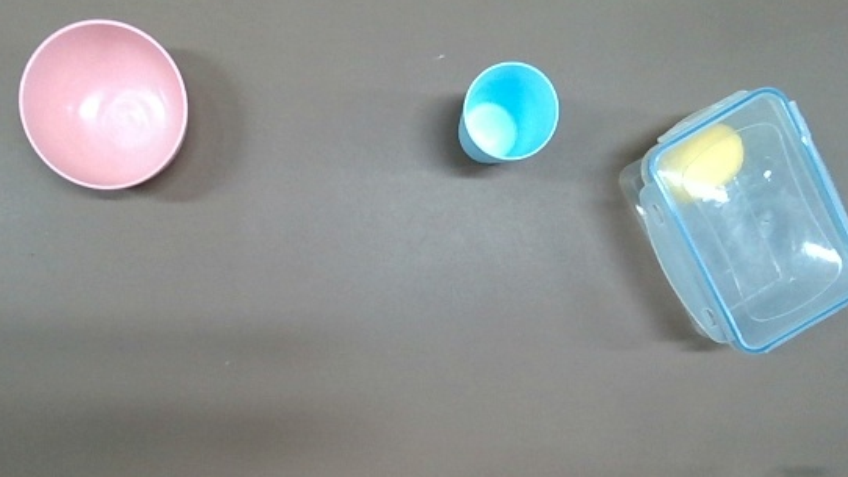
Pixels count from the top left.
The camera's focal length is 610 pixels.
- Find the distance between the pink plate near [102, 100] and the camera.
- The depth is 53.0 cm.
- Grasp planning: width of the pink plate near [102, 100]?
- About 13.5 cm.
